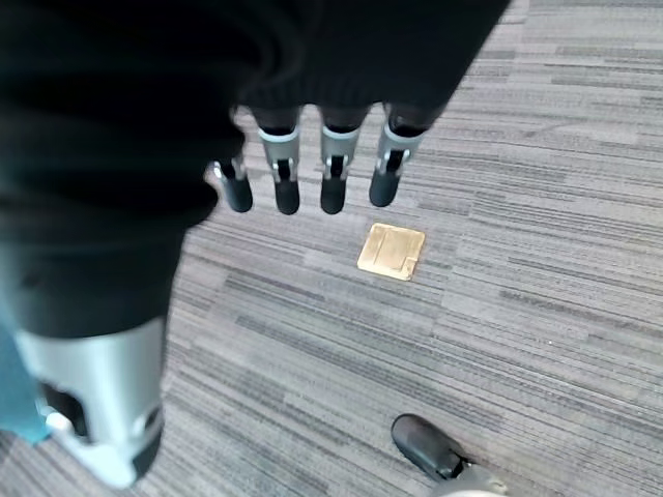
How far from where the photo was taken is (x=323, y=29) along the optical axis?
6.1cm

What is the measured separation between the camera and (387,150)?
0.13 metres

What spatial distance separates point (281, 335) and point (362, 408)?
8.57 inches

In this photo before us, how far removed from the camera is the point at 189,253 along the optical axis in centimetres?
88.3

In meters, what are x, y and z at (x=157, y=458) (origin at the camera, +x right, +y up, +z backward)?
(-0.330, -0.406, -0.687)

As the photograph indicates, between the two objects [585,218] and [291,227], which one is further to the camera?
[291,227]

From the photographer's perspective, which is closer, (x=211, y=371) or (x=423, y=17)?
(x=423, y=17)

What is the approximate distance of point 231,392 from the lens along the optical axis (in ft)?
2.26

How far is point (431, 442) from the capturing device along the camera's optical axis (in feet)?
1.74

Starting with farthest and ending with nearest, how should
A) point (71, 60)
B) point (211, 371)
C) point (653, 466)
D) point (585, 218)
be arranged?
point (211, 371) → point (585, 218) → point (653, 466) → point (71, 60)

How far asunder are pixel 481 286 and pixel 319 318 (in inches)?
12.59

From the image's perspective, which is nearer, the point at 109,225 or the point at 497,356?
the point at 109,225

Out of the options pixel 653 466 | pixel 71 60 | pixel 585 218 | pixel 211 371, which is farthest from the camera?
pixel 211 371

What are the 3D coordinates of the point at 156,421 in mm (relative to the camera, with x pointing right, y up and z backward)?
(-36, -36, -75)

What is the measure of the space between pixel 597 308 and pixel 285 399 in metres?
0.57

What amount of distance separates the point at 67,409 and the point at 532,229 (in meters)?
0.74

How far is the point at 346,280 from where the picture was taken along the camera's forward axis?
0.70m

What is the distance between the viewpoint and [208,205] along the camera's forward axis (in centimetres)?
6.8

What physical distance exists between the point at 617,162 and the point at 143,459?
2.846 feet

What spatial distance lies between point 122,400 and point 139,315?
1.8 cm

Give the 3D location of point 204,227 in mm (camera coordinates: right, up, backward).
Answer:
(-307, 102, -902)

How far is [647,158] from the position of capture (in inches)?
24.14

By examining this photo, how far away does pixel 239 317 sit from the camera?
0.75 m
